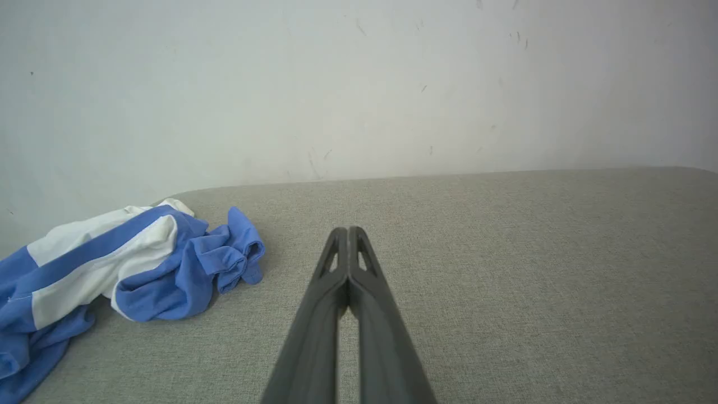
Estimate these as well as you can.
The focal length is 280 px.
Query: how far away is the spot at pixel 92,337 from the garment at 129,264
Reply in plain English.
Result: As the crow flies, the garment at 129,264 to the spot at pixel 92,337 is 9cm.
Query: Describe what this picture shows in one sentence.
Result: A crumpled blue and white striped cloth lies at the left of a grey-brown surface in front of a pale, scuffed wall, with a dark gripper pointing in from the bottom.
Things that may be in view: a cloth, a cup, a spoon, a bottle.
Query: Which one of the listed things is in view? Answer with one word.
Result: Cloth
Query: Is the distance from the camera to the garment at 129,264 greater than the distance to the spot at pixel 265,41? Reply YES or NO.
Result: NO.
